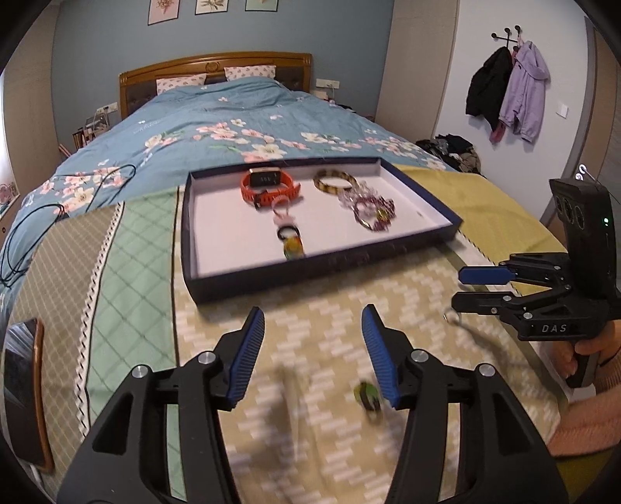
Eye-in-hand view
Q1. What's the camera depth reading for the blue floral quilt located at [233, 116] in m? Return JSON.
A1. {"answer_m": 0.836}

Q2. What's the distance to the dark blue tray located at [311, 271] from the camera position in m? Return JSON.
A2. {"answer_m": 0.191}

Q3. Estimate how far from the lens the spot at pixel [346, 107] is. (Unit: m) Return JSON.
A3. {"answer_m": 2.240}

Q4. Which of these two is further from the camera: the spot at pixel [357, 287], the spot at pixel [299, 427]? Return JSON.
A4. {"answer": "spot at pixel [357, 287]"}

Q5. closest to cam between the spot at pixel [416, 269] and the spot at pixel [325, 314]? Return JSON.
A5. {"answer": "spot at pixel [325, 314]"}

